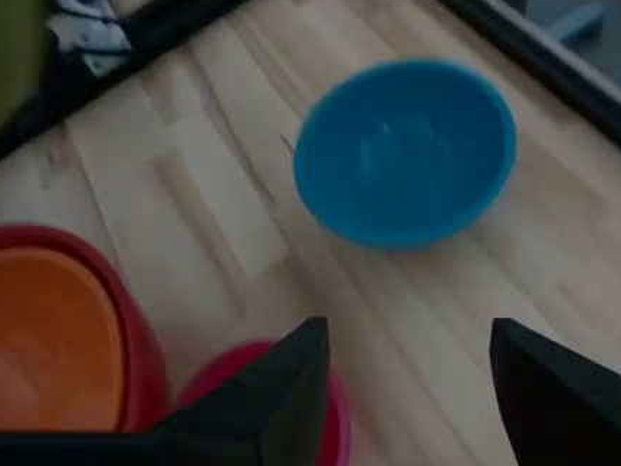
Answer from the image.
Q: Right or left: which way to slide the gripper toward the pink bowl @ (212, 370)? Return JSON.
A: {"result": "left"}
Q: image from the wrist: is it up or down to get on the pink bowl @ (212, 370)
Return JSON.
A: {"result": "down"}
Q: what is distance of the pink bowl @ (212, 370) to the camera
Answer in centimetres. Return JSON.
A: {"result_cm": 30.4}
